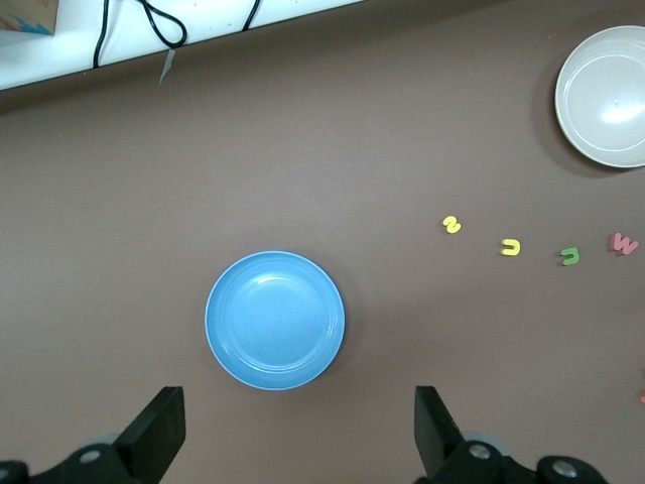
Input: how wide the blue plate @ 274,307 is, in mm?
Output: 197 mm
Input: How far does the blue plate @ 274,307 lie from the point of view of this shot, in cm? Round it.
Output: 57 cm
